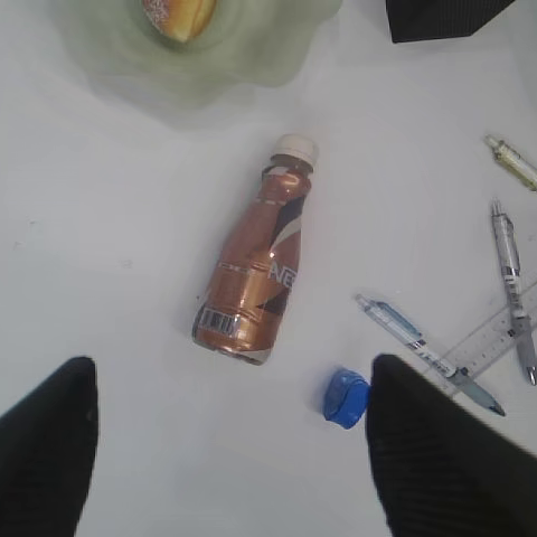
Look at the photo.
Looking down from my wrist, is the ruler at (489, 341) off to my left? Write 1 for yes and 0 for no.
0

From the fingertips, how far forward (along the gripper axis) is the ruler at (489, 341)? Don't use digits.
Eleven inches.

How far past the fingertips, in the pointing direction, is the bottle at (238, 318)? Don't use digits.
Nine inches.

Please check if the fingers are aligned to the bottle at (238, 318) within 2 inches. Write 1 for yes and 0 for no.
0

